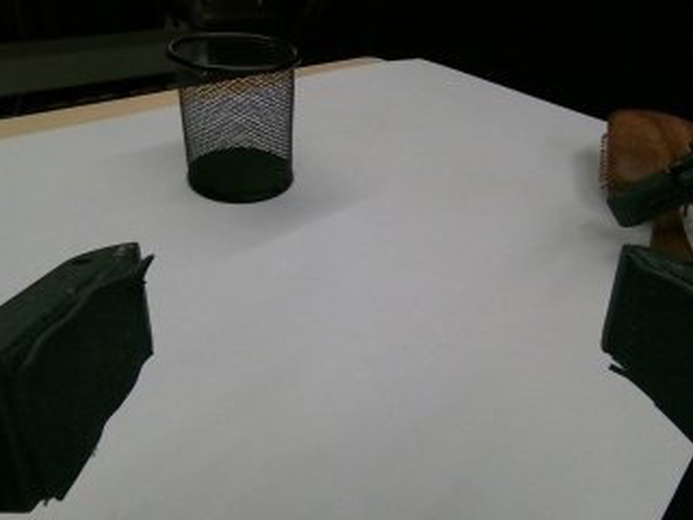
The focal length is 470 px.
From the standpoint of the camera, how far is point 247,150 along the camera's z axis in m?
0.33

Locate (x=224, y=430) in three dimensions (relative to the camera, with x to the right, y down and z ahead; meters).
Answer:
(-0.053, 0.074, 0.203)

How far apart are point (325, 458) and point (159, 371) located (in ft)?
0.30

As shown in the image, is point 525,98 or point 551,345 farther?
point 525,98

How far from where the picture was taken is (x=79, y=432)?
6.9 centimetres

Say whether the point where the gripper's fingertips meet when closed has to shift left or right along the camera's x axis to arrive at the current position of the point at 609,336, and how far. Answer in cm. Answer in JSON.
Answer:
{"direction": "right", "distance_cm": 4.2}

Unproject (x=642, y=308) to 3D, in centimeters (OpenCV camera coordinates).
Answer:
(5.2, 0.9, 8.2)

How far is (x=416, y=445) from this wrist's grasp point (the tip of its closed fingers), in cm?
12.0

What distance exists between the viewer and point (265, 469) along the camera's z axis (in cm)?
19.1

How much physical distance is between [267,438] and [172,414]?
0.144 ft

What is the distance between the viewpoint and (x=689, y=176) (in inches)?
11.94

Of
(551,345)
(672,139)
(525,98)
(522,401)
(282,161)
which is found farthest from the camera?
(525,98)

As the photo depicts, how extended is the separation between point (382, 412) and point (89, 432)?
16.2 cm

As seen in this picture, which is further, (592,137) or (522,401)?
(592,137)

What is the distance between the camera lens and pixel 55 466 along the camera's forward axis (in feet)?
0.21

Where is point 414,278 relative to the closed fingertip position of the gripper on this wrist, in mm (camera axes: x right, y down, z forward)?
(34, 4, 185)

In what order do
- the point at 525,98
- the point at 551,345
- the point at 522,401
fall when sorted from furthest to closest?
the point at 525,98, the point at 551,345, the point at 522,401

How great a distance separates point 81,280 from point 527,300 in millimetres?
267

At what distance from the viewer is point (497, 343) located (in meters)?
0.26

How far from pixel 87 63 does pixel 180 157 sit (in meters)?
1.49

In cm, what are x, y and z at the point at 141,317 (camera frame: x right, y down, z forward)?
(-3.8, 1.1, 8.7)

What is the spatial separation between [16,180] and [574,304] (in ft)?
1.31

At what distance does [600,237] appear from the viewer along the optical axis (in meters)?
0.36

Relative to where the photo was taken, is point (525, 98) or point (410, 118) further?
point (525, 98)

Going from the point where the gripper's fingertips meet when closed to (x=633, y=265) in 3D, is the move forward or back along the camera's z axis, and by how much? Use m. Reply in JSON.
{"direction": "back", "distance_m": 0.030}

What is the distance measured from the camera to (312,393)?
0.22 m

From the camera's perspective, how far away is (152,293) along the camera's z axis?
265 mm
